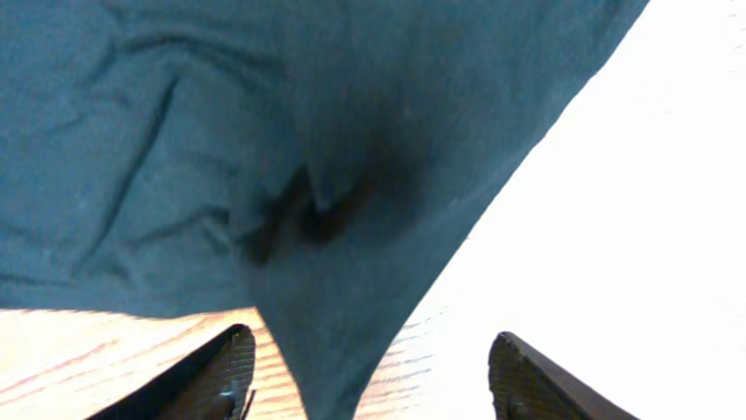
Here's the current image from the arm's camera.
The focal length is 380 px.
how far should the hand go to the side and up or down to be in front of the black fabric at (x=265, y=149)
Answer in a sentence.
For a straight-on approach to the black fabric at (x=265, y=149), shift the end effector 4.7 cm left and 2.4 cm up.
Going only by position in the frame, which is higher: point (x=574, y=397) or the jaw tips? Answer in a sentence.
The jaw tips are higher in the frame.
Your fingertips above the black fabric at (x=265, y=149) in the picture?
No.
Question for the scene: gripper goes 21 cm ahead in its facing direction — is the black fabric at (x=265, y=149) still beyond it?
No.
